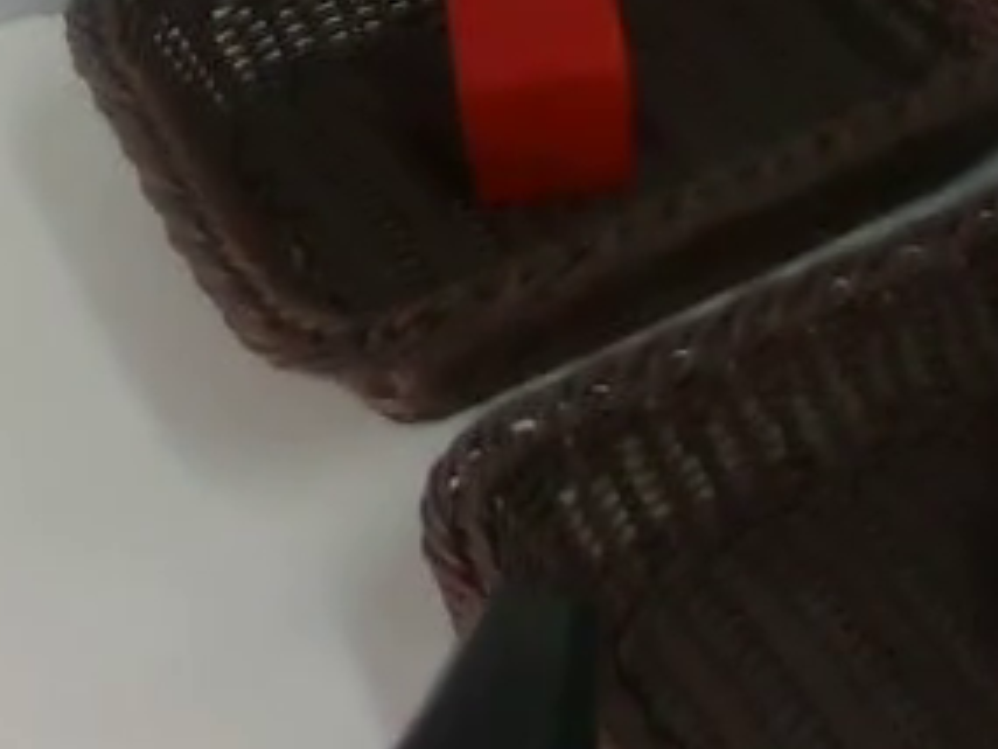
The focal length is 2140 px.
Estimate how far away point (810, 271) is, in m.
0.558
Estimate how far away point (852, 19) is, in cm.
69.3
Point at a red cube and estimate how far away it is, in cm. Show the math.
Location: (544, 68)
Edge pixels: (456, 91), (626, 69)
Size in the image = sqrt((626 - 456)**2 + (91 - 69)**2) = 171 px
Physical size ~ 4.9 cm
Depth = focal length * physical size / size in the image = 2140 * 4.9 / 171 = 61.3 cm
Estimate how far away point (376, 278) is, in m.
0.625
